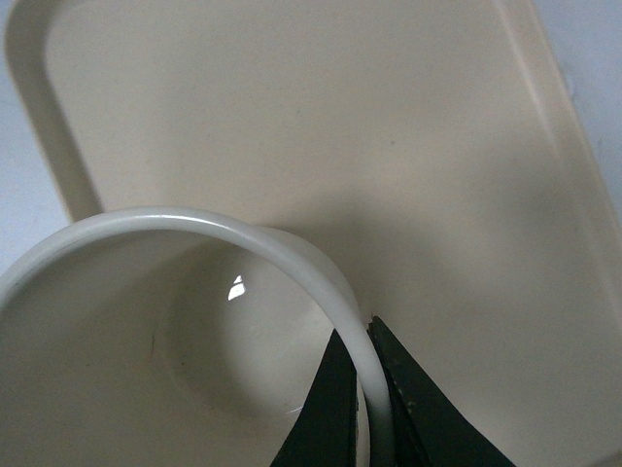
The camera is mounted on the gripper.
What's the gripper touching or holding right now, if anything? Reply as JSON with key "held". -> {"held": "white cup"}
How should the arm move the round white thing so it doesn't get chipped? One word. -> Gently
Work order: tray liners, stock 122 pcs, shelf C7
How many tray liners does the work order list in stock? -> 122 pcs
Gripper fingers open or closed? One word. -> Closed
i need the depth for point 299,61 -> About 17.9 cm from the camera.
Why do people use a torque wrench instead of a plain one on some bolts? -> It lets you tighten the bolt to a set torque so it isn't too loose or too tight.
